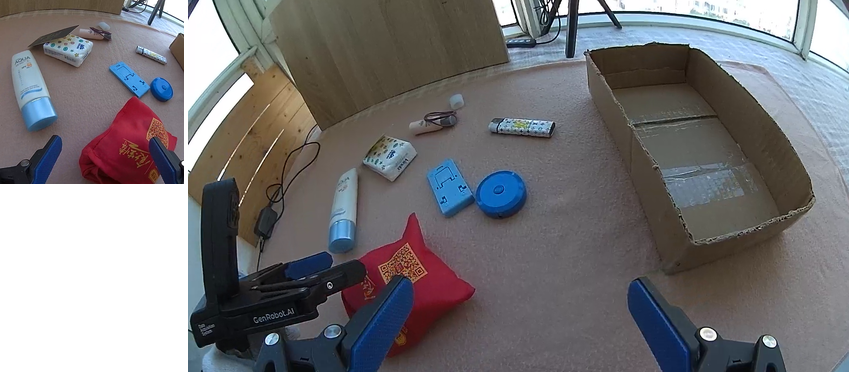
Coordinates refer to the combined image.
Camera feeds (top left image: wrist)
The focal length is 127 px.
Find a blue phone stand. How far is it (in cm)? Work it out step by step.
Pixel: (128, 78)
Edges: (115, 63), (145, 93)
Size in the image = sqrt((145 - 115)**2 + (93 - 63)**2) = 42 px
Actual size ~ 7.8 cm
Distance from the camera = focal length * actual size / size in the image = 127 * 7.8 / 42 = 23.6 cm
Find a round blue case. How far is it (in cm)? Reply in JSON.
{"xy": [162, 89], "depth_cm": 22.3}
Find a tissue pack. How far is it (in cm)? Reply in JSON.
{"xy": [69, 49], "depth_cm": 19.0}
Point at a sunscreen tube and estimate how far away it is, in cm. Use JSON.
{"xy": [31, 87], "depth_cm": 14.5}
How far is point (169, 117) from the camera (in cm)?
21.5
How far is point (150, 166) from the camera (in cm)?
12.3
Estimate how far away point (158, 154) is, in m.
0.091
